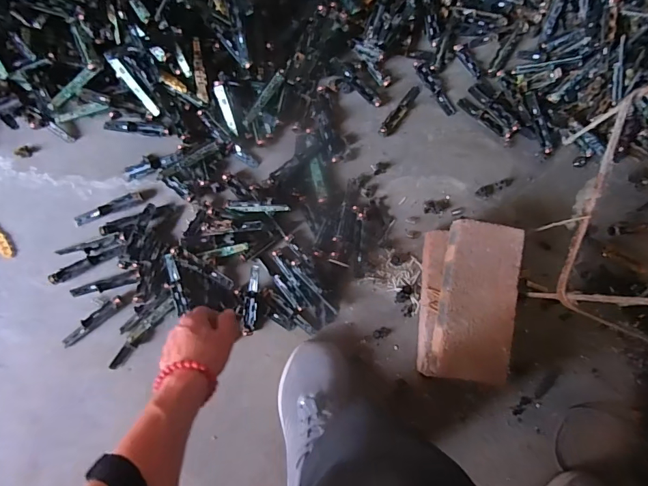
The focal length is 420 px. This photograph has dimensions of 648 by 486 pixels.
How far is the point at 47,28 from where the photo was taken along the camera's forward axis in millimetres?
613

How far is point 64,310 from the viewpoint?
0.64 m

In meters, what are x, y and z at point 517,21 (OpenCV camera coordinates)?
(0.334, -0.380, 0.691)

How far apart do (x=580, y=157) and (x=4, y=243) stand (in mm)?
922

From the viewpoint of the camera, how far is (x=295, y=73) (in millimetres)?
665

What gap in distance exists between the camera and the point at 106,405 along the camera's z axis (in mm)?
631

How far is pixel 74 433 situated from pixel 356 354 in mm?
415

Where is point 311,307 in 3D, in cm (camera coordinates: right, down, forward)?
(-1.7, 10.1, 65.2)

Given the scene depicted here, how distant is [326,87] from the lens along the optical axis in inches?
26.85

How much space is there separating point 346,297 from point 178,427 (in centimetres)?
33.6

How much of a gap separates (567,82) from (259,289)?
24.00 inches

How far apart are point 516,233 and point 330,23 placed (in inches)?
16.94

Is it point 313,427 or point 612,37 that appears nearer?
point 313,427

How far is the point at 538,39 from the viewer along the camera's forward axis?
0.69 meters

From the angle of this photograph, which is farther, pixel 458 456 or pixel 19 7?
pixel 458 456

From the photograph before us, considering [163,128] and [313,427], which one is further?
[163,128]

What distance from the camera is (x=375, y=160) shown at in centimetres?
68.5

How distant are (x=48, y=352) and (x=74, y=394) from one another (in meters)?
0.07

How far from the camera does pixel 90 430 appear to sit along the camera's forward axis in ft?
2.04

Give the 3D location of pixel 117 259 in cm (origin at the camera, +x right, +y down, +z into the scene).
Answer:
(-31.1, 2.5, 65.7)

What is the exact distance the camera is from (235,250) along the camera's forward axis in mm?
629
